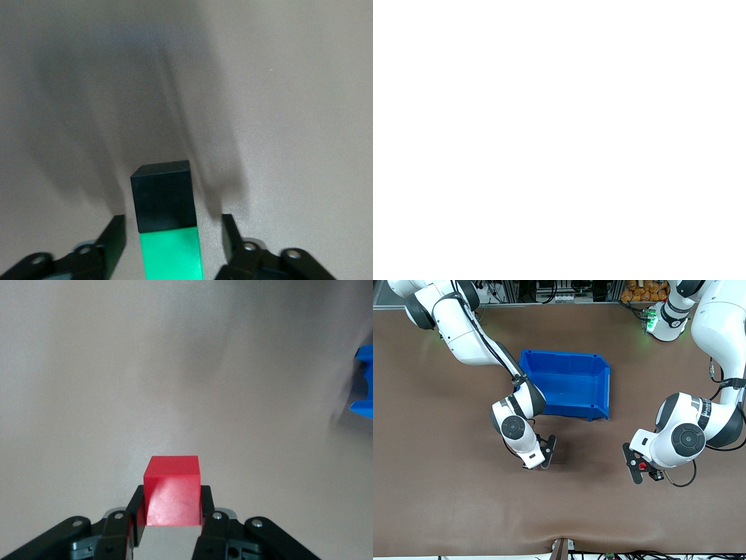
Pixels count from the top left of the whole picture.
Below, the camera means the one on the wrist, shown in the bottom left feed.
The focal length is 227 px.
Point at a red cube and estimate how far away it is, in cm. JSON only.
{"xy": [173, 491], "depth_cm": 13.7}
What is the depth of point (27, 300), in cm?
29.0
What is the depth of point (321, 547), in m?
0.376
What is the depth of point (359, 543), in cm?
37.5
